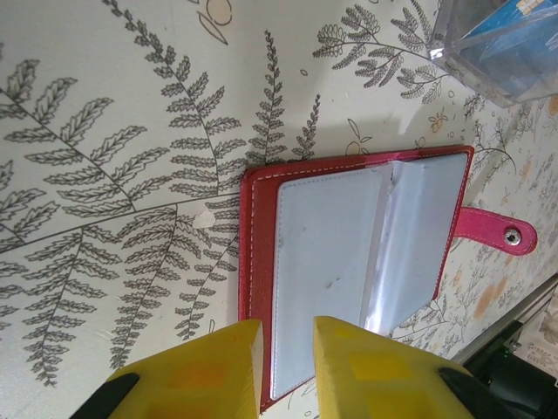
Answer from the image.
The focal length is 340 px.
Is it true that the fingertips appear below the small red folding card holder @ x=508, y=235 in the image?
yes
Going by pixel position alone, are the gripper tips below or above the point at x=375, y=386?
above
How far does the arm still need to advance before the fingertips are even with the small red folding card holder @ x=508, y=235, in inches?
4.2 inches
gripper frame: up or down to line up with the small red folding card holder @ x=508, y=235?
down
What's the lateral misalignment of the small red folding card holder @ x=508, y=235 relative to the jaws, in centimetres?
13.4 centimetres to the right
